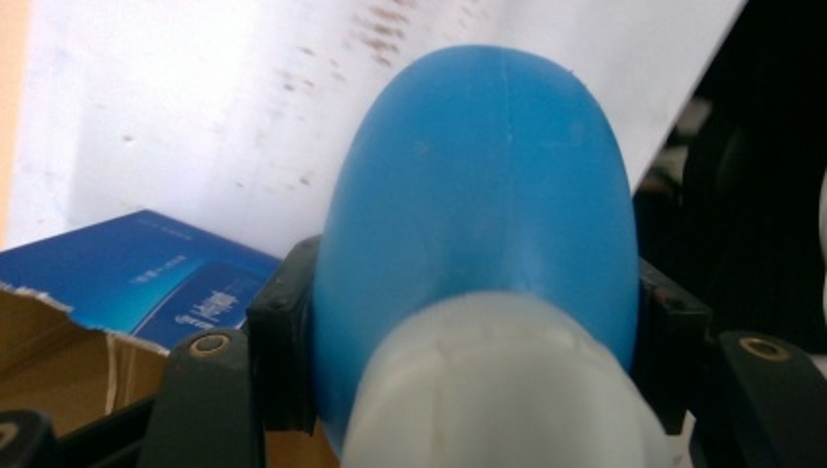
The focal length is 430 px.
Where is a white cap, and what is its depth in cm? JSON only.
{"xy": [488, 390], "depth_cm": 5.2}
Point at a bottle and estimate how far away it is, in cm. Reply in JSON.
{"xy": [478, 195], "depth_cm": 7.1}
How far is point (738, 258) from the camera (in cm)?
40.6
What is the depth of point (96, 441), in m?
0.063
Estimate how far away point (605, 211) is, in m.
0.076
